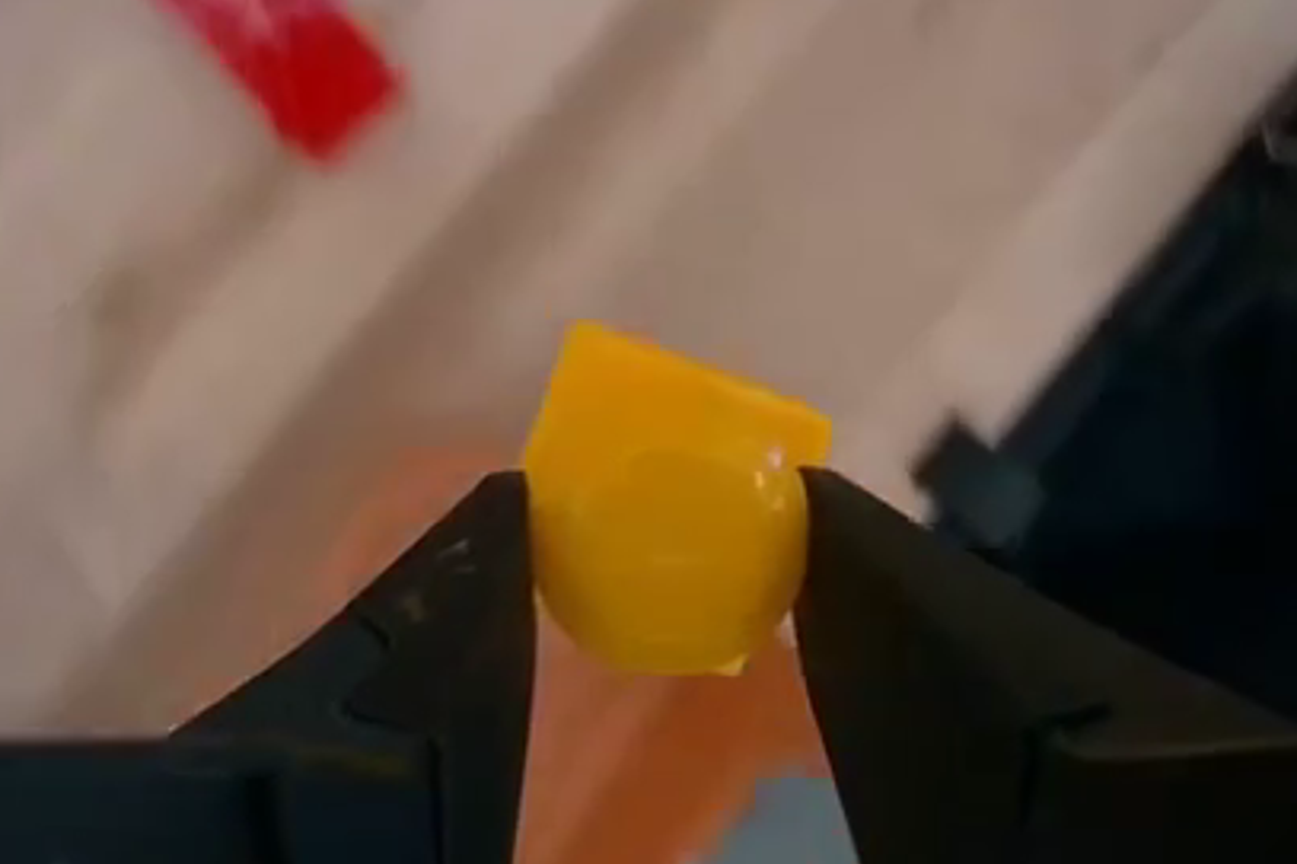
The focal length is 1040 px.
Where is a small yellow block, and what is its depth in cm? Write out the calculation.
Position in the image: (664, 521)
Endpoints: (610, 663), (715, 369)
Size in the image = √((715 − 610)² + (663 − 369)²) = 312 px
Actual size ≈ 3.0 cm
Distance = focal length × actual size ÷ size in the image = 1040 × 3.0 ÷ 312 = 10.0 cm
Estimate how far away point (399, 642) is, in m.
0.068
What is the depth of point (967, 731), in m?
0.065
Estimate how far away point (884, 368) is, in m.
0.337
